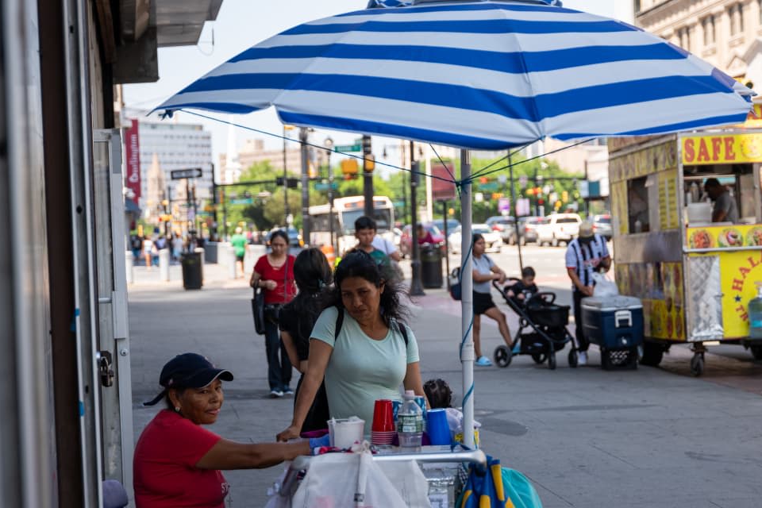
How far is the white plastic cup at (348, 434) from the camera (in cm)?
419.5
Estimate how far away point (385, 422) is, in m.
4.359
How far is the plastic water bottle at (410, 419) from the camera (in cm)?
435.5
